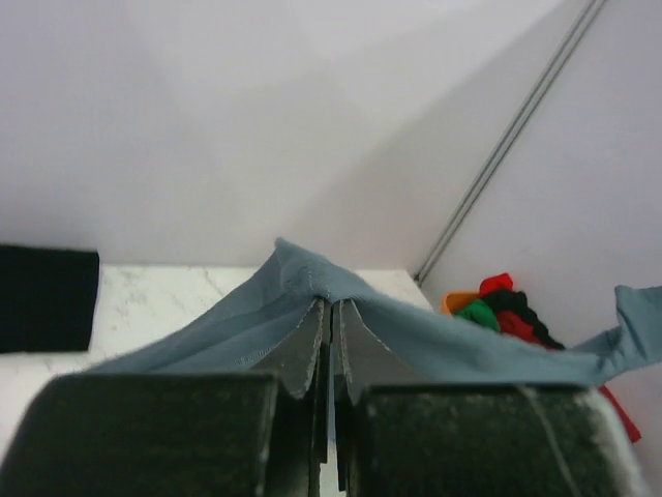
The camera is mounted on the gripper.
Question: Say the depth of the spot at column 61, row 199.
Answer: Roughly 72 cm from the viewpoint.

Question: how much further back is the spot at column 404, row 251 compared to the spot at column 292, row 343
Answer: Close to 111 cm.

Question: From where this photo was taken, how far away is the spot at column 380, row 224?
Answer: I'd estimate 109 cm.

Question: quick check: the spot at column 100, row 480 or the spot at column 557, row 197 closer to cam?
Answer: Going with the spot at column 100, row 480.

